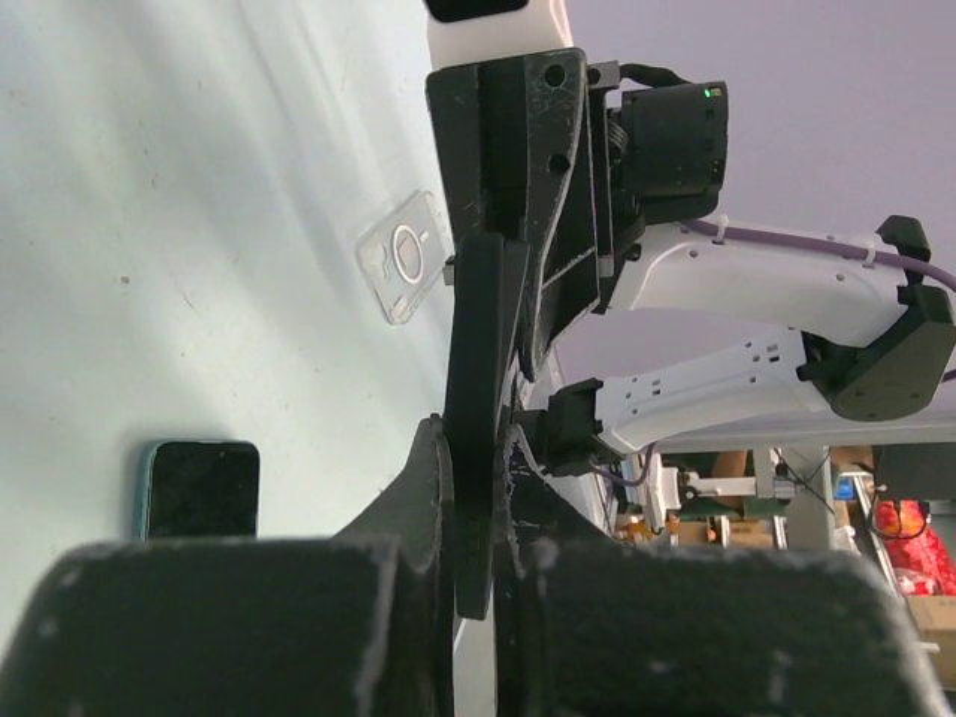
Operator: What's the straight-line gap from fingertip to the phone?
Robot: 21.4 centimeters
